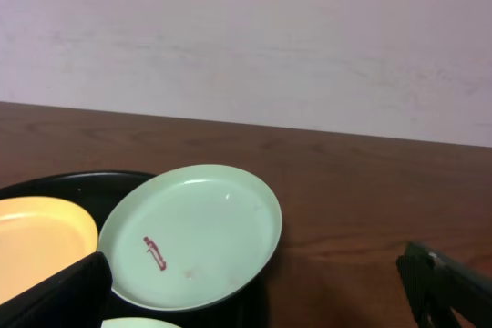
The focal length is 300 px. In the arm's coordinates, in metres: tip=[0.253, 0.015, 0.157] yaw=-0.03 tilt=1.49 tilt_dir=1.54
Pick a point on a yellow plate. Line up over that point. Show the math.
Yellow plate: pixel (13, 246)
Where the gripper would land: below the picture
Gap right in the picture ≈ -0.237 m
Gap up in the picture ≈ 0.157 m
Picture right, in the arm's axes = (cos(yaw), sin(yaw)) = (cos(-0.03), sin(-0.03)) = (1.000, -0.030)
Picture up, in the arm's axes = (-sin(yaw), cos(yaw)) = (0.030, 1.000)
Move = gap right × picture right + gap up × picture up = -0.237 × (1.000, -0.030) + 0.157 × (0.030, 1.000) = (-0.232, 0.164) m
New position = tip + move = (0.253, 0.015) + (-0.232, 0.164) = (0.021, 0.179) m
Distance to move = √((-0.232)² + 0.164²) = 0.284 m
Lined up before moving (within 0.02 m)? 0.284 ≥ 0.02, so no
